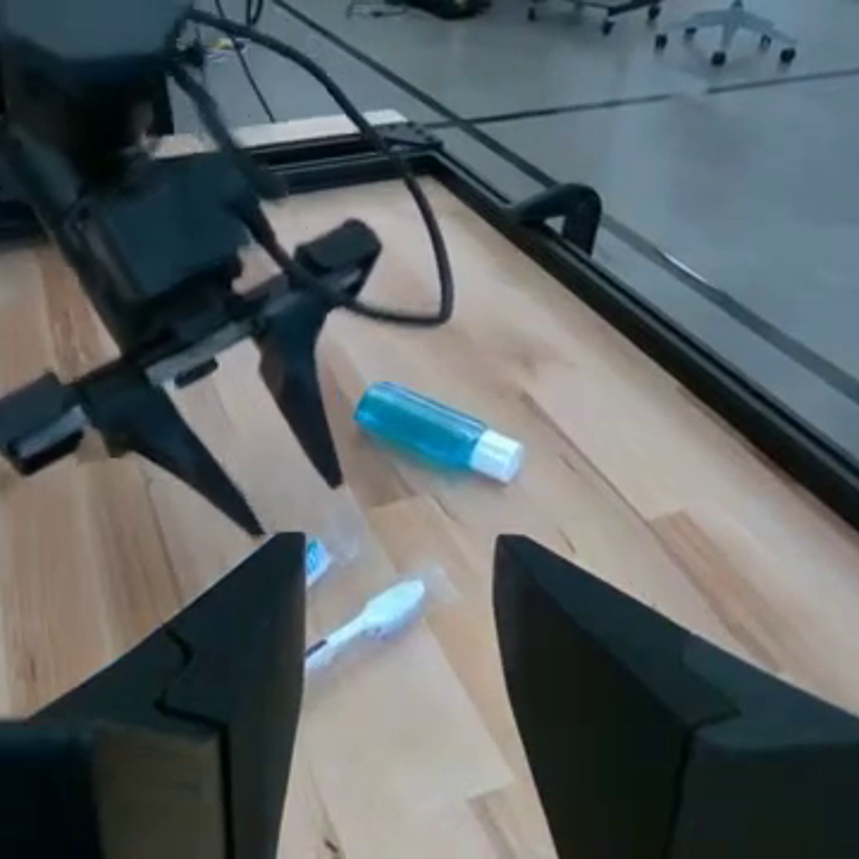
Q1. If you push the white cap near [499, 452] sideways from its left side, as seen from the camera, does it move away from the gripper or toward the gripper?
A1. away from the gripper

Q2. Would an arrow drawn from the gripper pointing toward the white cap near [499, 452] aim to the right or left?
A2. right

